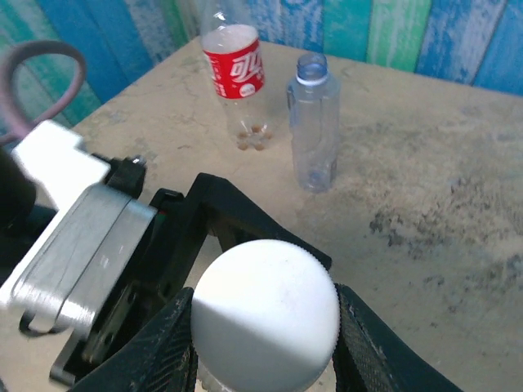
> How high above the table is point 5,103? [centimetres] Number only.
29.6
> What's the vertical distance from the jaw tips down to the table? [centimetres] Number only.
25.8
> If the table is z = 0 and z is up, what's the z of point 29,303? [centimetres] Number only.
28.0
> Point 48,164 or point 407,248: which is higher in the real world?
point 48,164
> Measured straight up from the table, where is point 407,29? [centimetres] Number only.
6.3
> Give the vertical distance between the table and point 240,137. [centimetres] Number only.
2.3
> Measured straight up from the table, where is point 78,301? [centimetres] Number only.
27.6
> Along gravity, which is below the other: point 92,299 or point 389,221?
point 389,221
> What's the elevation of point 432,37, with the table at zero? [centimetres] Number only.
5.6
